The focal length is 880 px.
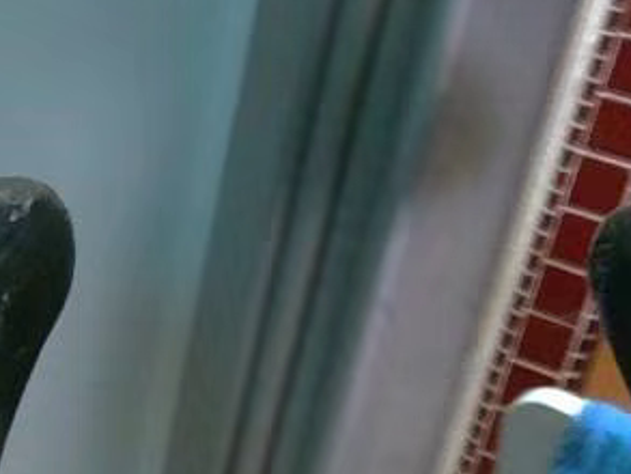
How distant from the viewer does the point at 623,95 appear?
0.727 metres

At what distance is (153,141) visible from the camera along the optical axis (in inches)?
4.92

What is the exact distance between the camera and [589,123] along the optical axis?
74.5cm

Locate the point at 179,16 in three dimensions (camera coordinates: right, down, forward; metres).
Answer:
(-0.019, -0.031, 0.121)

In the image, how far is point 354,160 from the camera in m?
0.113

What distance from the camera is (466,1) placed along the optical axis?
11.0 centimetres

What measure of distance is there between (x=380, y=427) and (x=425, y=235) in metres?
0.033

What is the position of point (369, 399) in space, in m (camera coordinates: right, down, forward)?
(0.008, 0.024, 0.128)

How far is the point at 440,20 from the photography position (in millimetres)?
110

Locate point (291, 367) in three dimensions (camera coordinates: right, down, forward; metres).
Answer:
(-0.003, 0.018, 0.124)

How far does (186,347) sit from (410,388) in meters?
0.034

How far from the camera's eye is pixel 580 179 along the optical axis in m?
0.759

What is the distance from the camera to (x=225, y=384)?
12.5 centimetres

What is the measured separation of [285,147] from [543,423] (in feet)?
2.154

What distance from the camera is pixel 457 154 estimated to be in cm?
11.5

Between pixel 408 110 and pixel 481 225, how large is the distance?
19 millimetres

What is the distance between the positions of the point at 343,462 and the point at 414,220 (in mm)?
41
